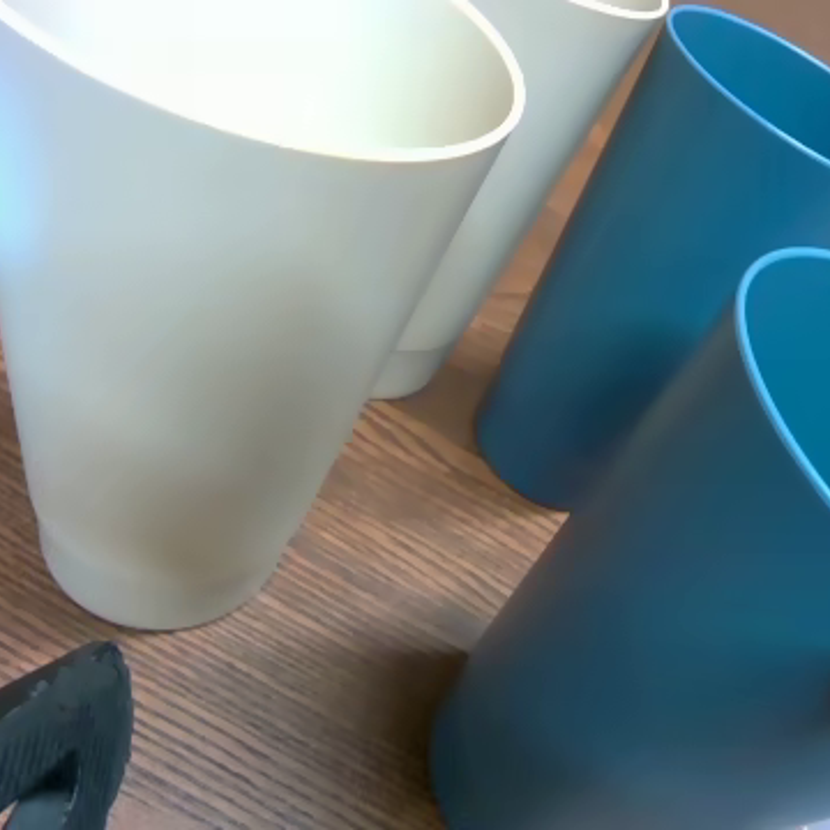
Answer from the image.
Q1. From the jaws, how far left or right is the dark blue cup seen at [759, 162] in mm? Positive means right.
A1. 65

Q2. Please report the up or down distance, in the wrist camera image, between the gripper's pointing line and the dark blue cup seen at [759, 162]. Measure in mm. Use signs: + is up.
A2. 47

Q3. what depth is the dark blue cup seen at [759, 162] at
Measure in mm.
A3. 189

